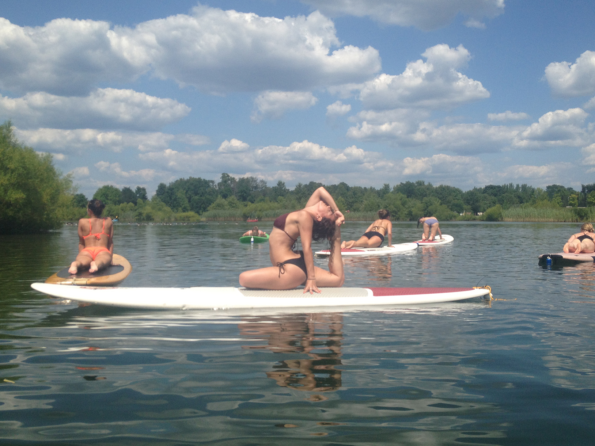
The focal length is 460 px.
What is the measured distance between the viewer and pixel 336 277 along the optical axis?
7.35 metres

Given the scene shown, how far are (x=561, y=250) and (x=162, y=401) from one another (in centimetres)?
1859

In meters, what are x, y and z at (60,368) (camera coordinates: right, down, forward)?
(-2.12, 1.31, 4.23)

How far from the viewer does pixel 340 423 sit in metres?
3.00

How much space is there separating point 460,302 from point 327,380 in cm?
429

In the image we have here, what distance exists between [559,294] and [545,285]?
3.83ft

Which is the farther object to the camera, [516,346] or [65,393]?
[516,346]

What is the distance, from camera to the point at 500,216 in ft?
227

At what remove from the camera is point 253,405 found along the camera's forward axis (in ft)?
10.9

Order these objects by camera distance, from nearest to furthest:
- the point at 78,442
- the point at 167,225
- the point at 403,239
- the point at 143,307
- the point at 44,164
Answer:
1. the point at 78,442
2. the point at 143,307
3. the point at 403,239
4. the point at 44,164
5. the point at 167,225

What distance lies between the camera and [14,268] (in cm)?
1269

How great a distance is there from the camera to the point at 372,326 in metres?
5.76

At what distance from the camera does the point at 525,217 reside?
186 ft

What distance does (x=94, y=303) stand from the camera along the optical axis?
6.82 meters

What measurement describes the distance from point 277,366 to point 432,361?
1470 millimetres

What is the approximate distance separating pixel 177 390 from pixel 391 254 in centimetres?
1394

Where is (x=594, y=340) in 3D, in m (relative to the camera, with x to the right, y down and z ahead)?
(3.32, 1.31, 5.09)

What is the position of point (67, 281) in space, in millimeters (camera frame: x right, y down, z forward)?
(-3498, 891, 7164)

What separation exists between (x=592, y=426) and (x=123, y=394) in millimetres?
3318

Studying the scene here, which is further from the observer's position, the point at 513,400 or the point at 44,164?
the point at 44,164

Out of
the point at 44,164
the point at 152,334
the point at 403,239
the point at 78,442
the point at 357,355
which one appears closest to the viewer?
the point at 78,442

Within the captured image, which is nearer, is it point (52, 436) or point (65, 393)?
point (52, 436)

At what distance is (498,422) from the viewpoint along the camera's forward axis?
3052 millimetres
